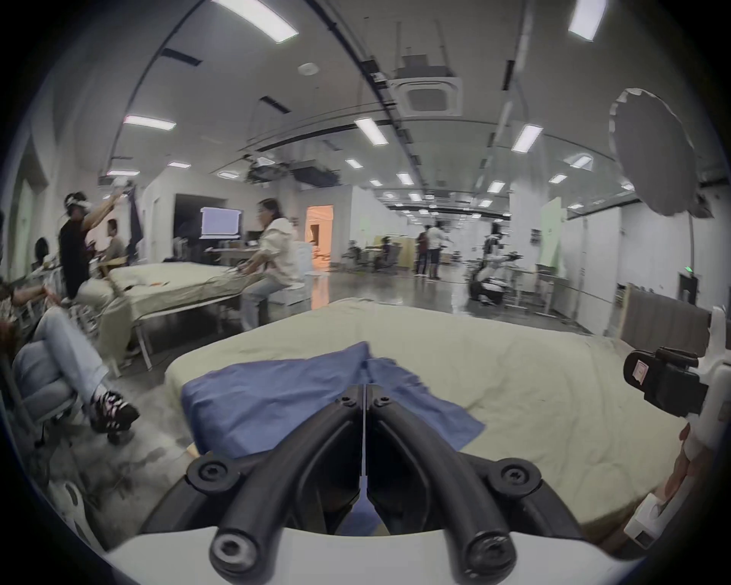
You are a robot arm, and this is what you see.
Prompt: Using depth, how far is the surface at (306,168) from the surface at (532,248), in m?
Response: Best guess: 7.097 meters.

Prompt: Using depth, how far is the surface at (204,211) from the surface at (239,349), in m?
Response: Best guess: 5.761 meters.

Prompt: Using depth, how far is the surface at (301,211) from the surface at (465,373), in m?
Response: Best guess: 8.487 meters.

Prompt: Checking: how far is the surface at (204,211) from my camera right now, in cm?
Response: It's about 432.6 centimeters away.

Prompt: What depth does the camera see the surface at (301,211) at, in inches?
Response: 307.4 inches.

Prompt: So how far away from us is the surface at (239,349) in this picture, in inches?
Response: Its depth is about 23.6 inches.

